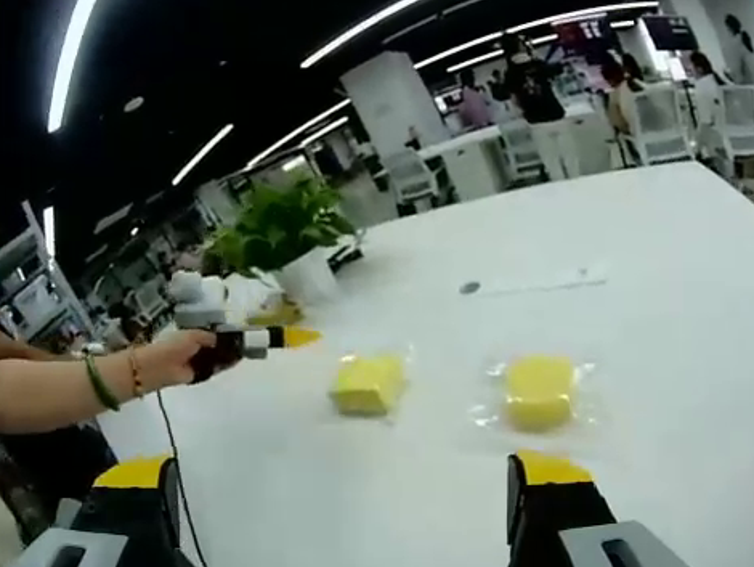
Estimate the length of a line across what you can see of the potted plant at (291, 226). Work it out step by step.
Physical size ~ 26.6 cm
Endpoints: (270, 272), (314, 179)
Size in the image = sqrt((314 - 270)**2 + (272 - 179)**2) = 103 px
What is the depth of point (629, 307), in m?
0.33
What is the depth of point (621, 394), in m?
0.25
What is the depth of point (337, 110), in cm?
502.6
